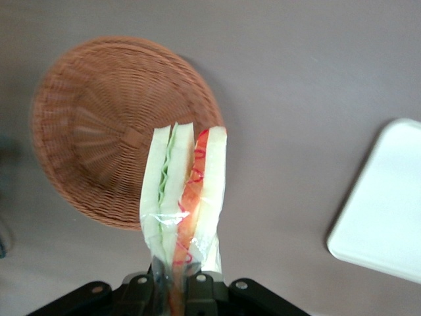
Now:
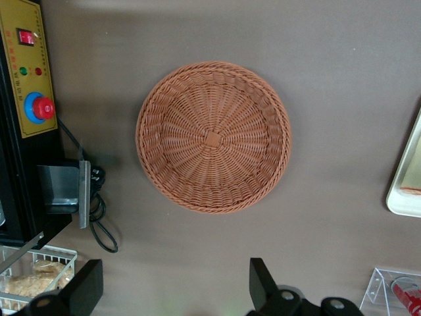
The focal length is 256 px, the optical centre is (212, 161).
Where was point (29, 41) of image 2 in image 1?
out of view
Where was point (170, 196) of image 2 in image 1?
[69, 199]
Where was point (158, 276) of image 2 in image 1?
[55, 293]
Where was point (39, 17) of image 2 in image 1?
out of view
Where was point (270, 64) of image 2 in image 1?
[215, 59]
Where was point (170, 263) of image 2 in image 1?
[71, 278]
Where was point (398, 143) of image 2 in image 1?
[349, 177]
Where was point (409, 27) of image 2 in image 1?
[375, 47]
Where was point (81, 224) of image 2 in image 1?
out of view
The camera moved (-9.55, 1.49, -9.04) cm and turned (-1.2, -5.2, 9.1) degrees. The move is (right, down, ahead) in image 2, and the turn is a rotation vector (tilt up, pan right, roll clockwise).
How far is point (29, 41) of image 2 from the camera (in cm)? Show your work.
In image 1: out of view, so can't triangulate
Estimated depth ≈ 45.6 cm
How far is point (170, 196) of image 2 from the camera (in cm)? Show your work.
In image 1: (69, 199)
Lens distortion: small
Without the rotation = (69, 199) rotated by (1.2, 5.2, -9.1) degrees = (105, 211)
Parallax in x = 105 - 170 = -65 px
Pixels from centre = 105 - 212 = -107 px
Depth = (focal length * move right - pixels from centre * move ahead) / parallax = (256 * (-9.55) - (-107) * (-9.04)) / (-65) = (-2444.8 - 967.28) / (-65) = -3412.08 / (-65) = 52.5 cm
